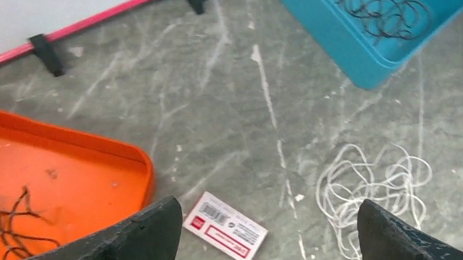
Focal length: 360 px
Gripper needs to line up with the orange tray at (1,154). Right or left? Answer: left
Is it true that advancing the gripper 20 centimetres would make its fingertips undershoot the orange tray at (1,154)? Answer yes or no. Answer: no
